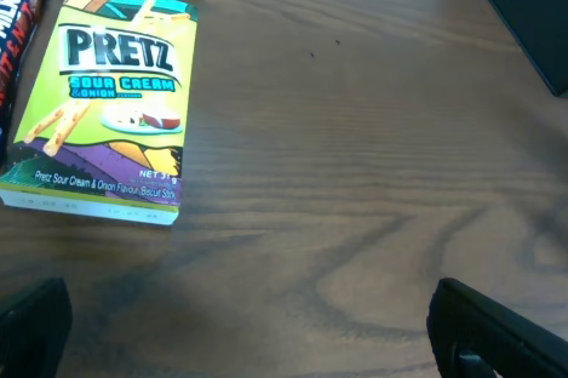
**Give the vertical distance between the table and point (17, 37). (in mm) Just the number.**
24

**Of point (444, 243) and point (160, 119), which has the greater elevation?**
point (160, 119)

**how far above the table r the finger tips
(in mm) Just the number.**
102

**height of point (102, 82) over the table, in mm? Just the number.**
31

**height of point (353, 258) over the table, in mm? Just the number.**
0

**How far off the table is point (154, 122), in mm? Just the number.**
31

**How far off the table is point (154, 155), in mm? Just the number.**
31

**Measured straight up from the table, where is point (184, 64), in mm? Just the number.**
29

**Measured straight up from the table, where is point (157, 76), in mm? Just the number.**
31

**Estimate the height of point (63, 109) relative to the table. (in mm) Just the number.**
30

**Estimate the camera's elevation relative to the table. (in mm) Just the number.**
195

